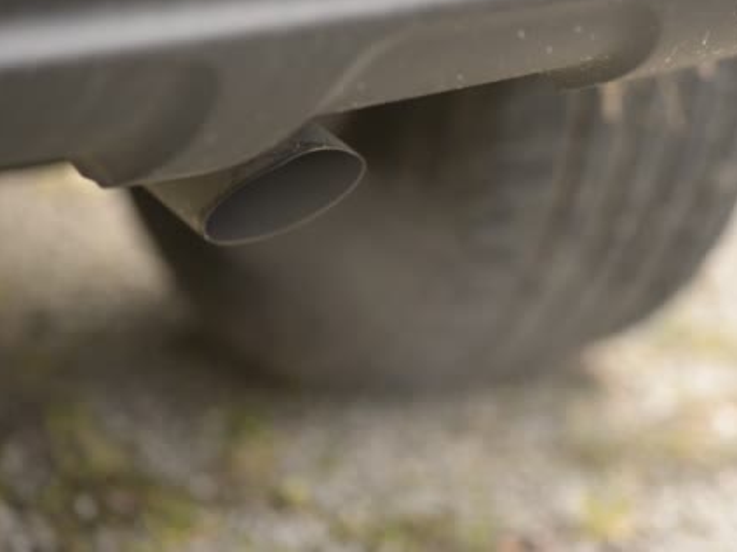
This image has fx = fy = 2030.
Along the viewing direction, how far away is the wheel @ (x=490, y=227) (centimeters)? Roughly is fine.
97 centimeters
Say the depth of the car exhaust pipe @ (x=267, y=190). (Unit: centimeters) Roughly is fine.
73 centimeters
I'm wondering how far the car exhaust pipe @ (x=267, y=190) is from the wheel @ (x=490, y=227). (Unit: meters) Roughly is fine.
0.26 meters
